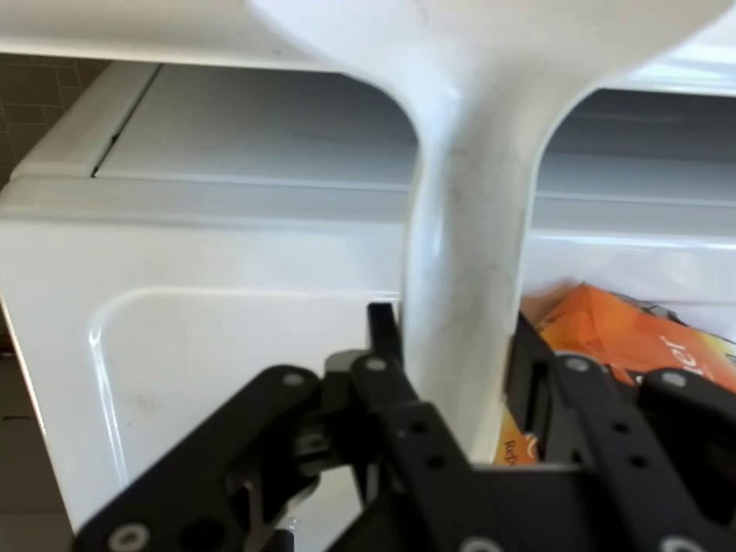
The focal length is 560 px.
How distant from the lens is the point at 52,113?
1093mm

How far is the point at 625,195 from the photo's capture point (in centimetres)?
30.8

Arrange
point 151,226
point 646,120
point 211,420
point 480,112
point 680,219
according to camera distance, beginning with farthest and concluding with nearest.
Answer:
point 646,120 > point 680,219 > point 151,226 > point 480,112 > point 211,420

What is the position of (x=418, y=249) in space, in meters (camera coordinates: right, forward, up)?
(0.014, 0.163, 0.008)

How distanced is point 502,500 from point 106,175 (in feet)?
0.786

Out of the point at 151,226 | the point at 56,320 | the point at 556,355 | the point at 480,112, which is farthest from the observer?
the point at 56,320

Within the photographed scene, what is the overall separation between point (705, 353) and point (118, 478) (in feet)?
1.084

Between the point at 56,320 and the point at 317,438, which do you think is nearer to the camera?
the point at 317,438

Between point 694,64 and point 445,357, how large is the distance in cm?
16.0

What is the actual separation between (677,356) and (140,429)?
280 millimetres

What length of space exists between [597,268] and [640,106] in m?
0.226

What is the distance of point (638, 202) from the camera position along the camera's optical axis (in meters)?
0.301

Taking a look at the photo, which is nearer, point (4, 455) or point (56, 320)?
point (56, 320)

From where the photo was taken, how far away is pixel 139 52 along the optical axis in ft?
0.649

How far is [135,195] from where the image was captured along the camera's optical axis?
249mm

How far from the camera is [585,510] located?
0.088 m

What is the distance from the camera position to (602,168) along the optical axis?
1.096 ft

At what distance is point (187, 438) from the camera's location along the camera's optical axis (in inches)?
3.89

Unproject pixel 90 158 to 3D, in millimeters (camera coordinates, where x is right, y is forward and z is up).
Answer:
(-138, 273, 58)

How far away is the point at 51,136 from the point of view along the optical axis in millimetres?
288

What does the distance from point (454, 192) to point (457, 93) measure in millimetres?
26

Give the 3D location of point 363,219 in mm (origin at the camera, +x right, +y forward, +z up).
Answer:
(-3, 255, 26)

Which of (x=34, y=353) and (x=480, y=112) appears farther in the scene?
(x=34, y=353)
